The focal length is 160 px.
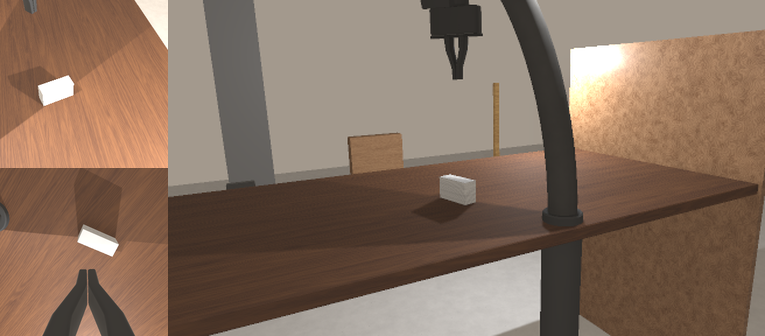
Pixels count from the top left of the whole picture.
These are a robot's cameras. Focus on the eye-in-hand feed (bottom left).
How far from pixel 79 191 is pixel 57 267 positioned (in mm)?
237

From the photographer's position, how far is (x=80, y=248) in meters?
0.489

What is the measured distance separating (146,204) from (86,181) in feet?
0.566

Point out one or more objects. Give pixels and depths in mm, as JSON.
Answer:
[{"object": "block", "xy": [97, 240], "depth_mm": 419}]

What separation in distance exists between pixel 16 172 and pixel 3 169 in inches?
1.27

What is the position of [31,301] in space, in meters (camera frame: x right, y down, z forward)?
(-0.179, 0.167, 0.561)

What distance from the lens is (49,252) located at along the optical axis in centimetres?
49.5

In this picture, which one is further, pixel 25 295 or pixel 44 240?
pixel 25 295

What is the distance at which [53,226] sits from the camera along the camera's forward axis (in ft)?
1.528

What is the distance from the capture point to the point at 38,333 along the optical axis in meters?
0.614

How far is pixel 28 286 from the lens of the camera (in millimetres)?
540

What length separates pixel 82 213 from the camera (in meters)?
0.452

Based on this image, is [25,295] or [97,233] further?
[25,295]

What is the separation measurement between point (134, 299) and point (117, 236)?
236 millimetres

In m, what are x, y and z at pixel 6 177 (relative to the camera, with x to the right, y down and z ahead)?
(-0.197, -0.189, 0.422)

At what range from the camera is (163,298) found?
551 mm

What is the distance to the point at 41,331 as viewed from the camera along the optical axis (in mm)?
609
